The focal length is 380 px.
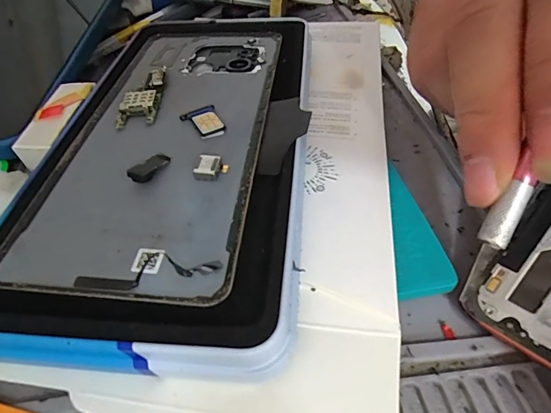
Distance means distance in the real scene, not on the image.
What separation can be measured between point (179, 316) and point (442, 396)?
0.245 ft

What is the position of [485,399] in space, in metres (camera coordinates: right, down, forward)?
(0.057, 0.053, 0.107)

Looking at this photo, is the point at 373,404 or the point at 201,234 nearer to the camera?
the point at 373,404

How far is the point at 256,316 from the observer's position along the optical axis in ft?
0.31

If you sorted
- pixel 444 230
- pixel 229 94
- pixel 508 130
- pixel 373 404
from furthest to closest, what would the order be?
pixel 229 94
pixel 444 230
pixel 508 130
pixel 373 404

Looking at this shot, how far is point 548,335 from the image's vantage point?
0.11 metres

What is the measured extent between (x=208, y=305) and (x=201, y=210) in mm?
34

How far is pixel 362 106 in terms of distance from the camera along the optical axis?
18.0cm

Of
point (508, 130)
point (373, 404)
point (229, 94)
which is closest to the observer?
point (373, 404)

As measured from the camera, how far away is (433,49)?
134 mm

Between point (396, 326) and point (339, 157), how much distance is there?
0.07 meters

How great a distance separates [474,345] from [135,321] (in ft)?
0.31

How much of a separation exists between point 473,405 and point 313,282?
0.173ft

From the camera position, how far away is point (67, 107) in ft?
0.54

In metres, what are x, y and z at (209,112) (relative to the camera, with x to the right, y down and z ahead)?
(-0.027, -0.038, 0.155)

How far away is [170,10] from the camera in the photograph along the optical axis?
26.0 cm

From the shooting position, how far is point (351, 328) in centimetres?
10.8

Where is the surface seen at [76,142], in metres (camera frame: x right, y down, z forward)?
(-0.079, -0.025, 0.148)

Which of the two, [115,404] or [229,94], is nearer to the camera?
[115,404]

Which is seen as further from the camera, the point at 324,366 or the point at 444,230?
the point at 444,230

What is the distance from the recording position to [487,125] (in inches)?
4.58

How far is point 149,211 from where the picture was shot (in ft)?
0.40

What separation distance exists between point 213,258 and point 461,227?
93 mm
